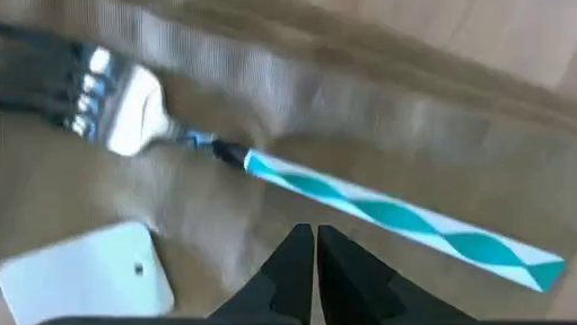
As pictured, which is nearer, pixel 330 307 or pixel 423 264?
pixel 330 307

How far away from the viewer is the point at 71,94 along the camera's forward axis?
4.44 inches

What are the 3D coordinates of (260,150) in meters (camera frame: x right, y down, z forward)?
(-0.010, -0.004, 0.123)

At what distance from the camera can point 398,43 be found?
0.124 metres

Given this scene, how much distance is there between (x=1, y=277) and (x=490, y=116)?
18.3 cm

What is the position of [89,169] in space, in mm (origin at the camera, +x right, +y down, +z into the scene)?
(-68, 3, 122)

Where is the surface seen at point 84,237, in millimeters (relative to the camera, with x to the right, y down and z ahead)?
(-72, 26, 125)

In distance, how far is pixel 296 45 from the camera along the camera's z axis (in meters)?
0.119

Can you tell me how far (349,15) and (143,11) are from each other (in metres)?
0.064

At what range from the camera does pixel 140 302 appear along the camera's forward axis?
131 mm

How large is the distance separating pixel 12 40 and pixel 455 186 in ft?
0.501

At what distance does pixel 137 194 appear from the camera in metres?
0.125

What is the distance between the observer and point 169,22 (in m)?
0.113

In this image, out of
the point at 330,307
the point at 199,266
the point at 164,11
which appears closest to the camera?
the point at 330,307

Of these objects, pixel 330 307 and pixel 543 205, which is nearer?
pixel 330 307

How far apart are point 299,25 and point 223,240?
0.259ft

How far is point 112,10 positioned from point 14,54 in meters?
0.033

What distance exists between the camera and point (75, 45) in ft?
0.362

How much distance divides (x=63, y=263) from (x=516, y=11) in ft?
0.589

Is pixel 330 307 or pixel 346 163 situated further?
pixel 346 163

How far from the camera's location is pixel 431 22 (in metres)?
0.124

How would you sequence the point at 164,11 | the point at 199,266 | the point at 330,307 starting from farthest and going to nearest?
the point at 199,266
the point at 164,11
the point at 330,307

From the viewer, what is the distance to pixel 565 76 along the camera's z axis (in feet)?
0.438
